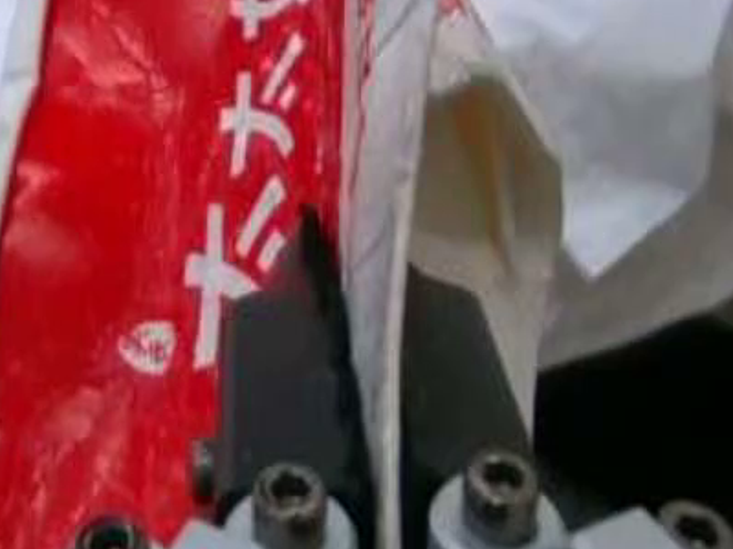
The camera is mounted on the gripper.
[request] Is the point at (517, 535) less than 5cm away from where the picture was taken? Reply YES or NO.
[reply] NO
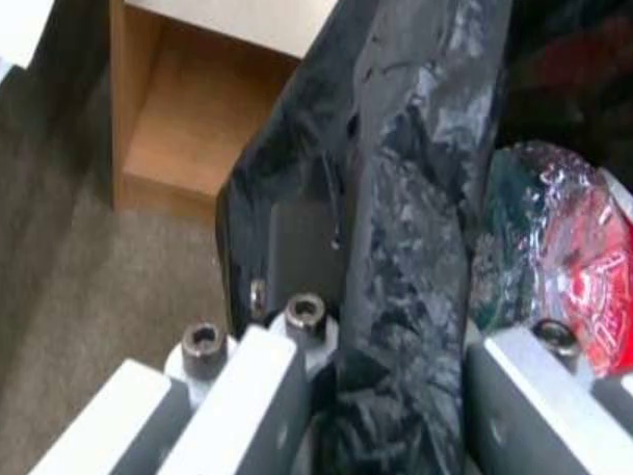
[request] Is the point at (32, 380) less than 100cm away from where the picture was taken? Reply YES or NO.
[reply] YES
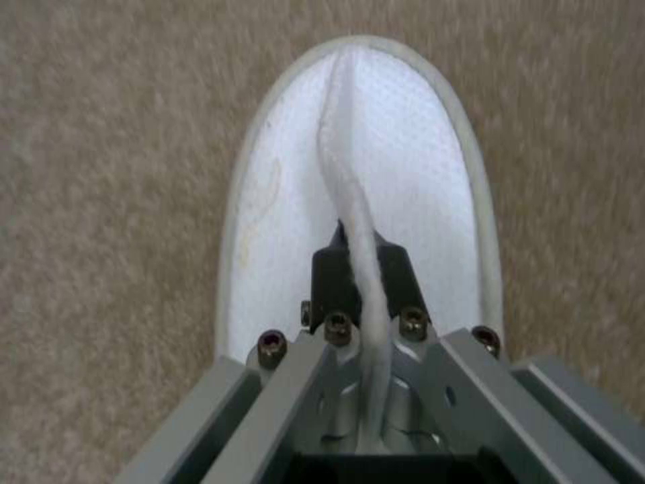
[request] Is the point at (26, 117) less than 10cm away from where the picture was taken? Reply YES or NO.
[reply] NO
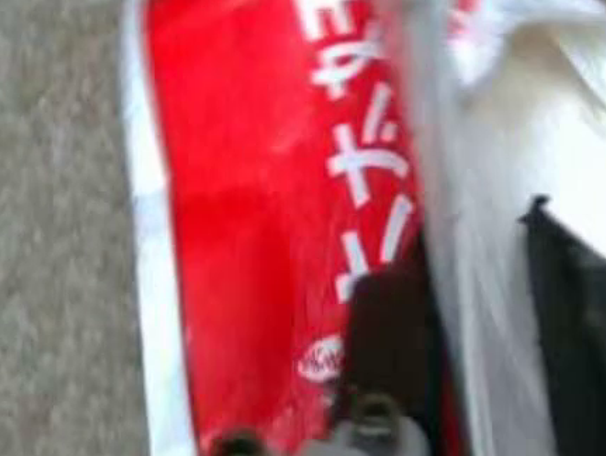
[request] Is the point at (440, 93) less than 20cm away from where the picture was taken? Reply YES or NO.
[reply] YES
